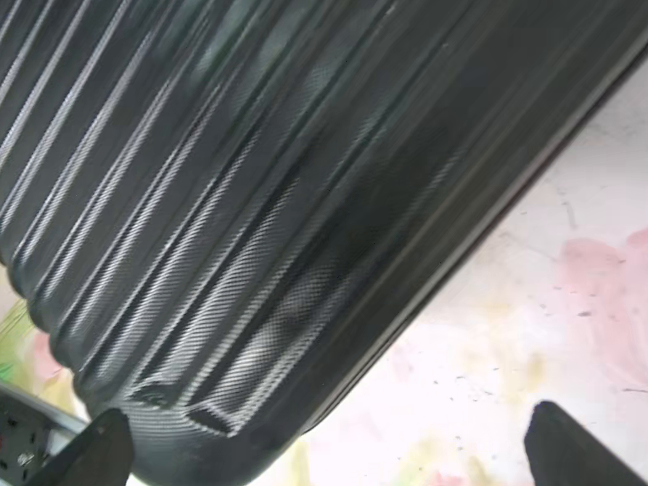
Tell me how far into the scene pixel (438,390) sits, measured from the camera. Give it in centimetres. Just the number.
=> 31.8
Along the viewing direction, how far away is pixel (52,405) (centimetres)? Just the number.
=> 45.9
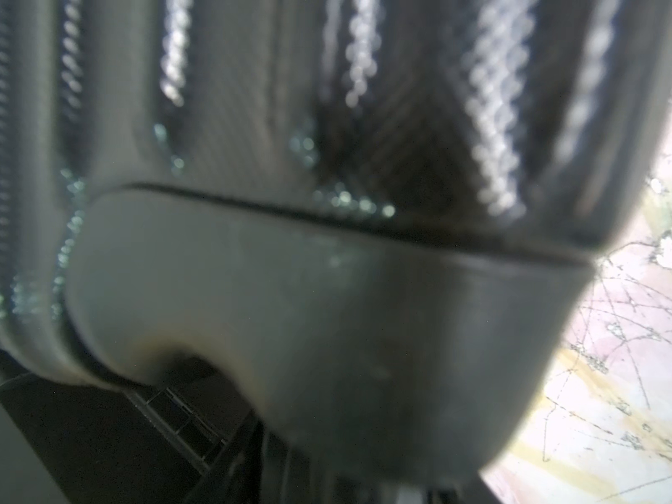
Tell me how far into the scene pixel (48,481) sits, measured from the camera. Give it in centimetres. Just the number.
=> 16.3
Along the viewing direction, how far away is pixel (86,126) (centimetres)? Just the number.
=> 5.6
